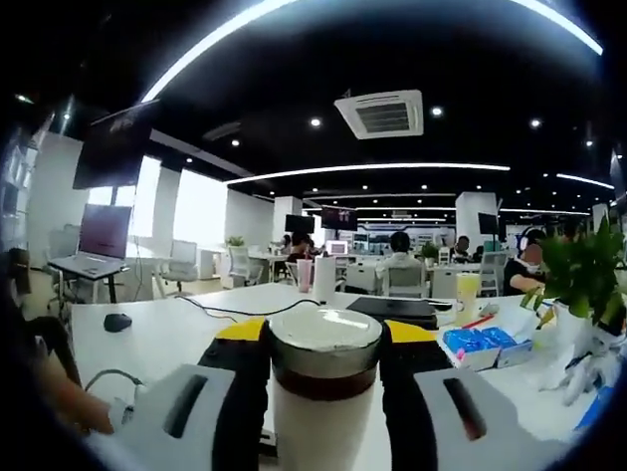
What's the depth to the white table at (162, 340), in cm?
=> 36.7 cm.
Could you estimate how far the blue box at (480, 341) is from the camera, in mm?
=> 310 mm.
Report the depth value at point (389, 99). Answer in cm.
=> 180.7 cm.
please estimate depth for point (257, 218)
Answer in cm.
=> 654.2 cm.
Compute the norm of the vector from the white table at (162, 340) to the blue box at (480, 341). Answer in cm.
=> 73.7 cm.
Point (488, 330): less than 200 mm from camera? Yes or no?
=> No.
